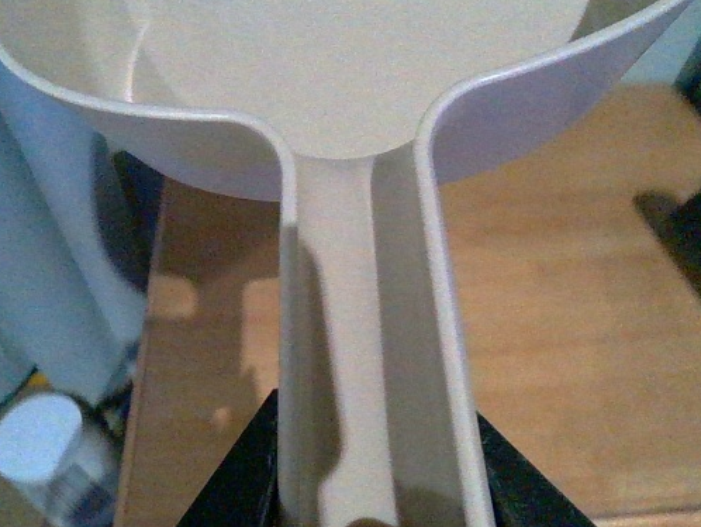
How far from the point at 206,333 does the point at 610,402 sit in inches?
9.69

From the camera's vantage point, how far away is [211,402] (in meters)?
0.324

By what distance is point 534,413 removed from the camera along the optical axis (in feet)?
1.056

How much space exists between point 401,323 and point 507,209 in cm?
35.0

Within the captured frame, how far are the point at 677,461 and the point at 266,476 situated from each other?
1.010 ft

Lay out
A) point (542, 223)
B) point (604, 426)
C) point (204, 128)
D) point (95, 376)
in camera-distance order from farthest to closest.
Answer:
point (95, 376), point (542, 223), point (604, 426), point (204, 128)

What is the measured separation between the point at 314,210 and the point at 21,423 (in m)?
0.692

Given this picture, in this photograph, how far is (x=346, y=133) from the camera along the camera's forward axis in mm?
183

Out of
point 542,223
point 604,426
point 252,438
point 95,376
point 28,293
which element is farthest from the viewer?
point 95,376

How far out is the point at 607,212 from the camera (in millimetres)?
426

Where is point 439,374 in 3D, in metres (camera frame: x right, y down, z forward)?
(0.013, 0.016, 0.082)

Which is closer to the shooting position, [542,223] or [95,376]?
[542,223]

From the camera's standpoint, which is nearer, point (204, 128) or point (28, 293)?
point (204, 128)

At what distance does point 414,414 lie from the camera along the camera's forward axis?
8.7 centimetres

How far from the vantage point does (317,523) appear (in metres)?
0.079

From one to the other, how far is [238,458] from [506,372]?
28.4 centimetres

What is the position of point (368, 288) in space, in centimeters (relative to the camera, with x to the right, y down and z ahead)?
(0.3, 0.5, 11.0)

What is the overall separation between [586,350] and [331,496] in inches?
11.97

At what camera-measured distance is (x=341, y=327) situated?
103 millimetres

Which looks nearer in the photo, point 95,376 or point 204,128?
point 204,128

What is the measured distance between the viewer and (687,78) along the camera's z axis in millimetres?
543

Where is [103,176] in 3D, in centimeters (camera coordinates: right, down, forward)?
(-23.4, -8.2, 52.2)

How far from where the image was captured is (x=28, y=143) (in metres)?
0.456
